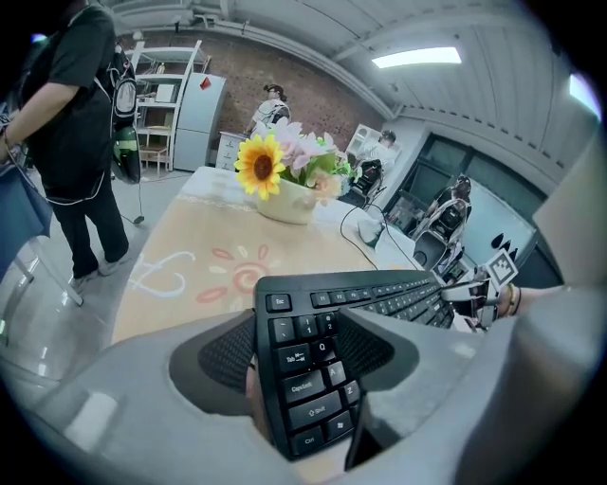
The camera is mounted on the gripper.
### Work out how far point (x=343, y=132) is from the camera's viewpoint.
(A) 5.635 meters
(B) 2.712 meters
(B) 2.712 meters

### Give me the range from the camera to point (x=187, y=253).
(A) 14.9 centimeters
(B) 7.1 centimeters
(A) 14.9 centimeters

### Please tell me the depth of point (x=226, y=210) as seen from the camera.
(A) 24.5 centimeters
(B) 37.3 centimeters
(A) 24.5 centimeters

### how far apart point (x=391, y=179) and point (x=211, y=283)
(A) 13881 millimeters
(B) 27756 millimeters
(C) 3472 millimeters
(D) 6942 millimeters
(C) 3472 millimeters

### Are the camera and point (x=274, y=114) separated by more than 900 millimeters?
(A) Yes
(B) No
(A) Yes

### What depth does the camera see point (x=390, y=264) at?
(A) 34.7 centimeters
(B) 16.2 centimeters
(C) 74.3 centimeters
(A) 34.7 centimeters

